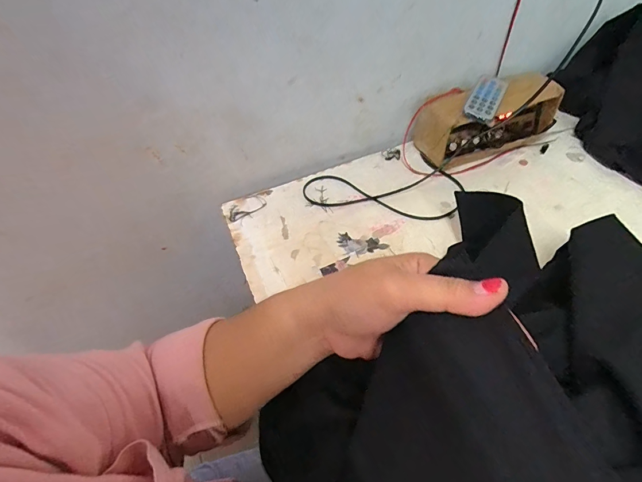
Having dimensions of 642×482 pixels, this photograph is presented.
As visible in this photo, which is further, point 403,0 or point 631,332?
point 403,0

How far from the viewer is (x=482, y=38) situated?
505mm

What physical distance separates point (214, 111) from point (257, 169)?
0.108 metres

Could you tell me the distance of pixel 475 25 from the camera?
490 millimetres

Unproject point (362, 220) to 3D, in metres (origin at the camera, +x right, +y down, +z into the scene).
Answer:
(0.053, -0.027, 0.471)

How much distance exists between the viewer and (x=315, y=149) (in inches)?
20.66

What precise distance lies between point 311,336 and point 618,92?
1.927 ft

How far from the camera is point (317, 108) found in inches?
18.85

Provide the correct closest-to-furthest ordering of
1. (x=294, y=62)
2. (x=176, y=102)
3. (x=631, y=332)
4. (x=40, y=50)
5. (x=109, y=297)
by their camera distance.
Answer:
(x=631, y=332) → (x=40, y=50) → (x=176, y=102) → (x=294, y=62) → (x=109, y=297)

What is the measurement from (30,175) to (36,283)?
0.580 ft

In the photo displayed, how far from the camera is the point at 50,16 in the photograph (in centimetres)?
23.6

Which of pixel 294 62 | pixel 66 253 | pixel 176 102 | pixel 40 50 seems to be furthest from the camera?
pixel 66 253

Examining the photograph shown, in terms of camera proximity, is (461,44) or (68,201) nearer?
(68,201)

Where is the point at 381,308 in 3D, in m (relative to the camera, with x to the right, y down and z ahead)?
(0.034, 0.038, 0.204)

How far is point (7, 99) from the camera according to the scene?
367 millimetres

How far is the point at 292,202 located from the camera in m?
0.500

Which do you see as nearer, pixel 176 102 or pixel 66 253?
pixel 176 102

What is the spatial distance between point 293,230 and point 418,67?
283mm

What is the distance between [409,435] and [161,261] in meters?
0.451

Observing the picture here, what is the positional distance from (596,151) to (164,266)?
0.655 m

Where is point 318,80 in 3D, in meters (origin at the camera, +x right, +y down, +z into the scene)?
(-0.003, -0.202, 0.457)

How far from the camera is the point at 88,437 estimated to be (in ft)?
0.691

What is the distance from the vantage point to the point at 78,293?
1.752 feet
